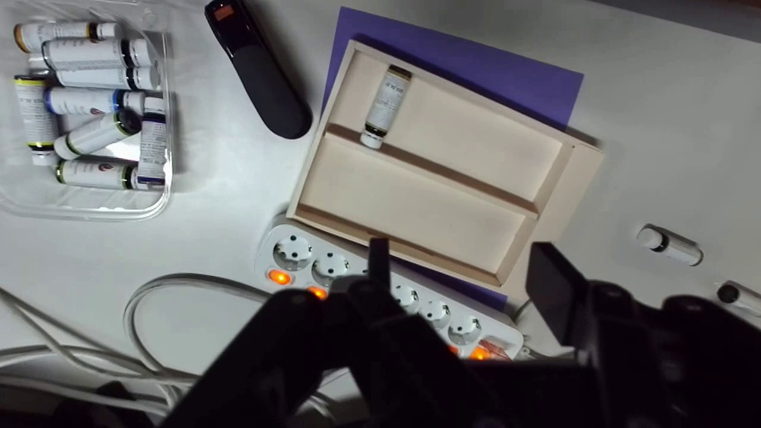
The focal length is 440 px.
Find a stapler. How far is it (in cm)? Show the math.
Position in the image: (262, 75)
Edges: (240, 79), (275, 57)
Size in the image = √((275 - 240)² + (79 - 57)²) = 41 px
Actual size ≈ 3.6 cm
Depth = focal length × actual size / size in the image = 440 × 3.6 / 41 = 38.6 cm
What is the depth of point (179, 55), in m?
0.401
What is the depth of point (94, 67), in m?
0.362
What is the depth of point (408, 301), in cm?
48.6
